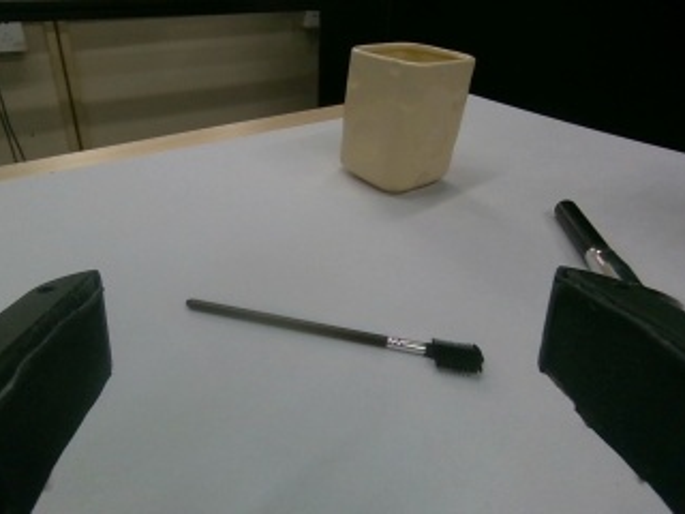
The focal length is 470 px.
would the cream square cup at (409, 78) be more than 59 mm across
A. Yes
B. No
A

